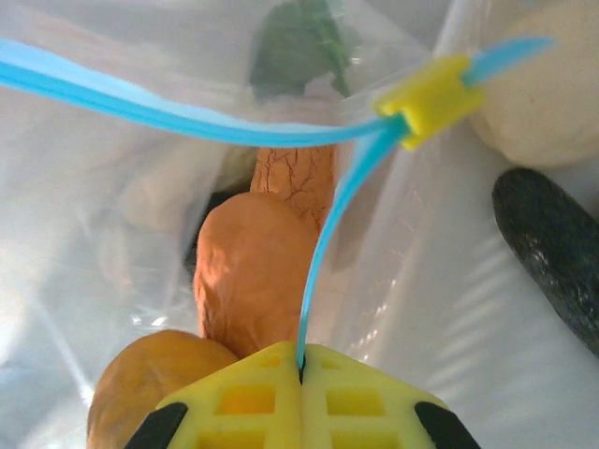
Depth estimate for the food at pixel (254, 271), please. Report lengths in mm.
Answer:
155
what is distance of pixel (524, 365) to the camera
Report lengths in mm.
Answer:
190
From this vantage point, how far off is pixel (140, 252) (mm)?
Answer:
295
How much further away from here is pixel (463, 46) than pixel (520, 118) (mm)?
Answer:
65
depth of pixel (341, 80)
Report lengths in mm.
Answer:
252
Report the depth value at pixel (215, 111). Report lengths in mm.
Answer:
287
